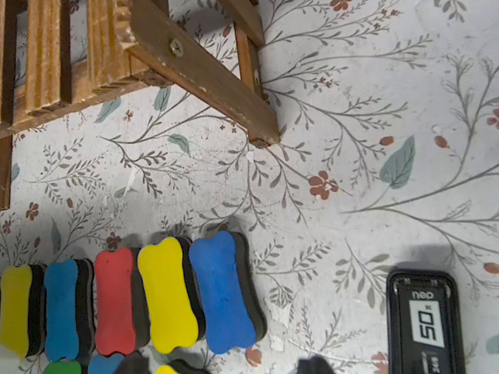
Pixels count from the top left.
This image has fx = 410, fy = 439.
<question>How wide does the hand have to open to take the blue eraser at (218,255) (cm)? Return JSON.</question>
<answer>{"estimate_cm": 3.7}</answer>
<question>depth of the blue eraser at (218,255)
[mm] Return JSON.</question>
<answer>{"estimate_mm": 283}</answer>
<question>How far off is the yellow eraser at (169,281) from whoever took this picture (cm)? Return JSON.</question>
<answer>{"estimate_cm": 29.7}</answer>
